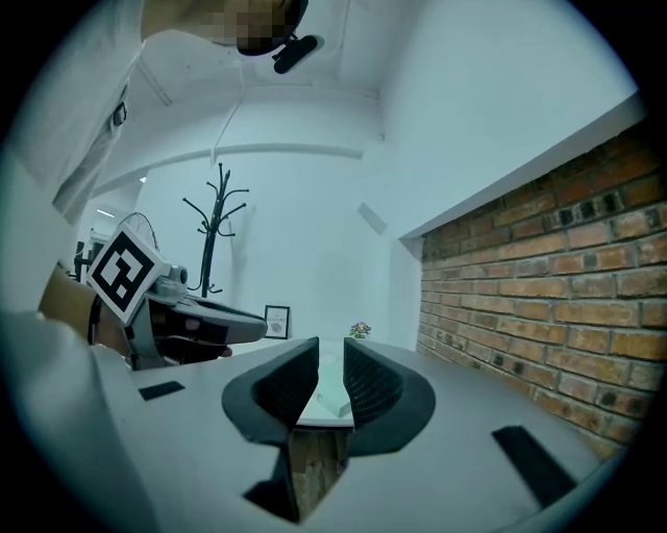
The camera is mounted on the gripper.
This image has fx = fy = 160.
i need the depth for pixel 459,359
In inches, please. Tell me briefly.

Somewhere near 18.9 inches.

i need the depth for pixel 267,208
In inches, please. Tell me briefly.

Somewhere near 40.9 inches.

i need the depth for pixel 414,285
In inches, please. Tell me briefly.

Somewhere near 34.1 inches.

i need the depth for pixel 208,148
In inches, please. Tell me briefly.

Somewhere near 40.0 inches.

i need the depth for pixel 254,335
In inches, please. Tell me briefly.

Somewhere near 5.7 inches.

